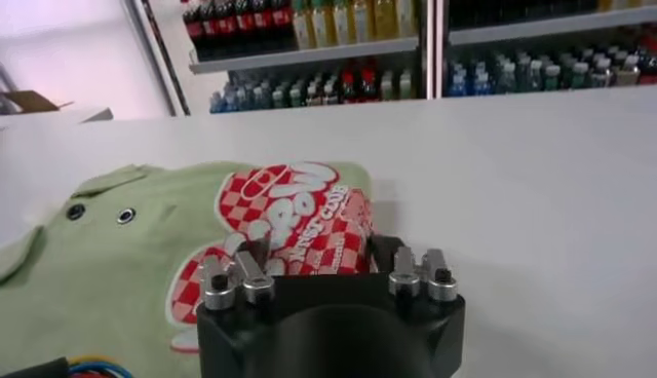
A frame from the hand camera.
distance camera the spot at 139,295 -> roughly 23.4 centimetres
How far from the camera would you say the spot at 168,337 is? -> roughly 20.4 centimetres
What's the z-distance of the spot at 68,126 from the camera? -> roughly 67.4 centimetres
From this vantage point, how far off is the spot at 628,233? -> roughly 24.1 centimetres
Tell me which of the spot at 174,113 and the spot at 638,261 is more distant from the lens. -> the spot at 174,113
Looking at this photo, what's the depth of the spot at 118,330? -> roughly 21.8 centimetres
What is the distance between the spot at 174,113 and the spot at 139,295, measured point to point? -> roughly 230.4 centimetres
